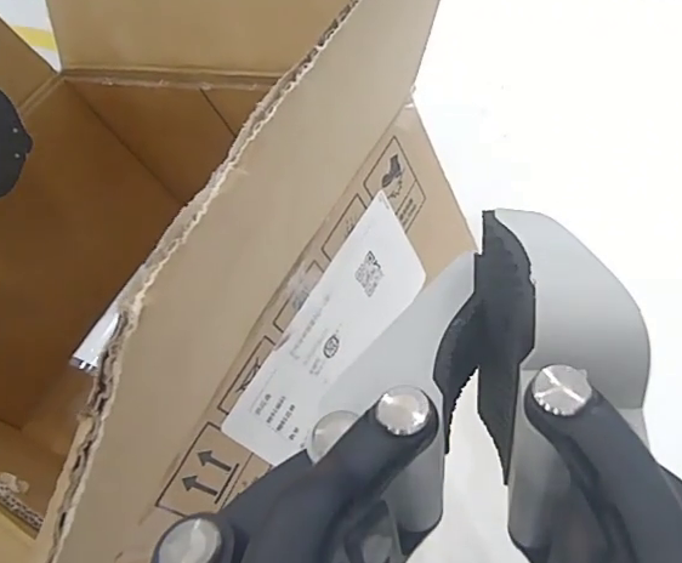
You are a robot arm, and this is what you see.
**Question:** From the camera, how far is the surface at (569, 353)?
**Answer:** 3.5 inches

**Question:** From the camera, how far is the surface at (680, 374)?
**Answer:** 11.9 inches

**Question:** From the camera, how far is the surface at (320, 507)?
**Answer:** 2.9 inches

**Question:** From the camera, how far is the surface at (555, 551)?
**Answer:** 3.3 inches

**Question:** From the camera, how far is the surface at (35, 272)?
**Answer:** 19.4 inches

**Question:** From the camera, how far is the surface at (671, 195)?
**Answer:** 14.3 inches

